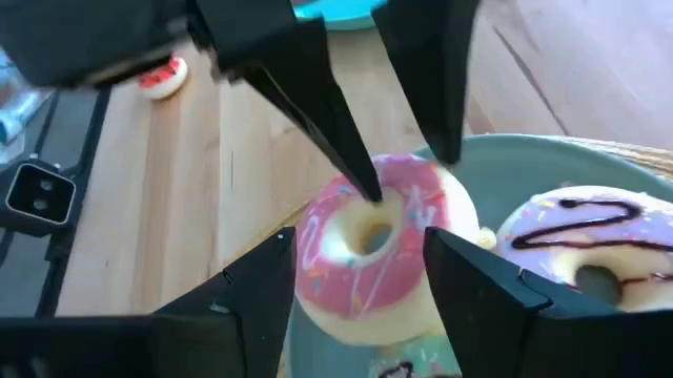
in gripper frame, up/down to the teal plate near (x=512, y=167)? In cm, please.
0.4 centimeters up
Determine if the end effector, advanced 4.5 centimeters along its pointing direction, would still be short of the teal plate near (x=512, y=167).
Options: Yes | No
Yes
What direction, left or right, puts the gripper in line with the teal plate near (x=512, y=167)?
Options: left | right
right
